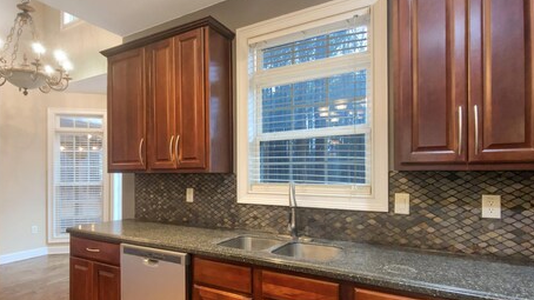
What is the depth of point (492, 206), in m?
1.700
